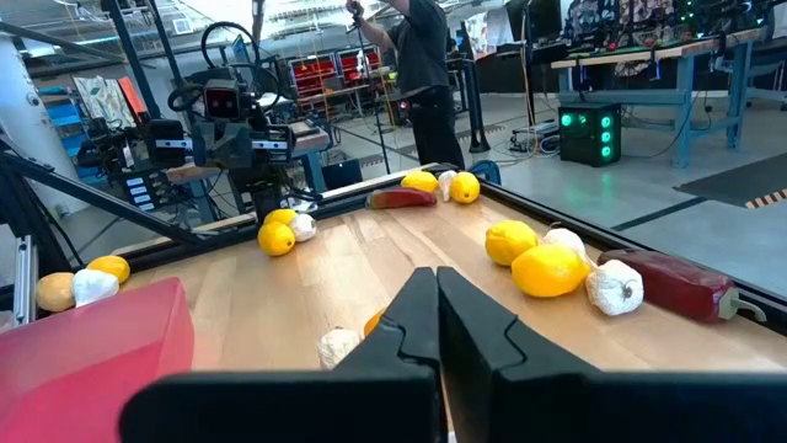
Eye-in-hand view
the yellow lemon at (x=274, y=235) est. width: 5.6 centimeters.
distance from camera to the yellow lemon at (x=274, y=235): 61.5 centimeters.
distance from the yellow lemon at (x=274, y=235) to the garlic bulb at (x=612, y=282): 46.1 centimeters.
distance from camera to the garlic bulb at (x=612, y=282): 33.6 centimeters.
